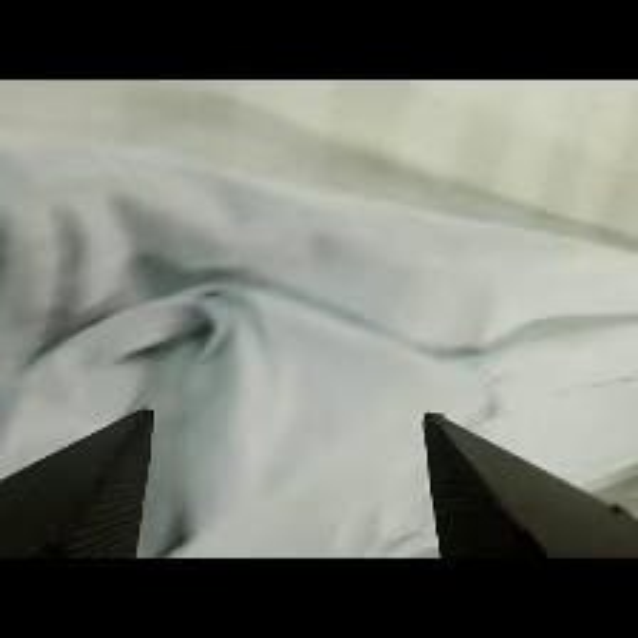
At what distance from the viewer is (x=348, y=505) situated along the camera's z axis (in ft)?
1.066

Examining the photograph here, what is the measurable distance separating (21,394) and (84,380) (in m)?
0.019

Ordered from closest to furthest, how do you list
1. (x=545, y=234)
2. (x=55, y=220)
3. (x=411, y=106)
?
(x=55, y=220), (x=411, y=106), (x=545, y=234)

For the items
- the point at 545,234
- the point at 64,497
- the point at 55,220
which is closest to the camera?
the point at 64,497

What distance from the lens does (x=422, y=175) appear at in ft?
0.928

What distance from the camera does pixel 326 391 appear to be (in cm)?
28.7

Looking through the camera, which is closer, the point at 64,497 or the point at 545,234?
the point at 64,497

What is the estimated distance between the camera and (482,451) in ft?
0.324

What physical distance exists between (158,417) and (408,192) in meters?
0.135

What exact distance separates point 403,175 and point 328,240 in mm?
44

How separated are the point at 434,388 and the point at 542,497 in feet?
0.847

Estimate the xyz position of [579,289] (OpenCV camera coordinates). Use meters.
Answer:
(0.167, -0.024, 0.405)

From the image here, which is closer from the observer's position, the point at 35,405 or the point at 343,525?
the point at 35,405

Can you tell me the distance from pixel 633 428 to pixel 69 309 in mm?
483

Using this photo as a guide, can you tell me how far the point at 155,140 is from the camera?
20.1 cm

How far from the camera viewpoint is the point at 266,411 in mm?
268

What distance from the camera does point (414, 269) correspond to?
298 millimetres

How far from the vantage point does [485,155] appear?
30.7 centimetres

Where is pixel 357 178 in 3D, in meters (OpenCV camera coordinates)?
(0.023, -0.058, 0.259)

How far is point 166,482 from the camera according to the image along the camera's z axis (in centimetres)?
24.7

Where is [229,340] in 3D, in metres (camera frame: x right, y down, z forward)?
(-0.024, 0.004, 0.244)

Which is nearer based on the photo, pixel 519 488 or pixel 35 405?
pixel 519 488

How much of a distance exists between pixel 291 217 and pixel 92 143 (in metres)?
0.078
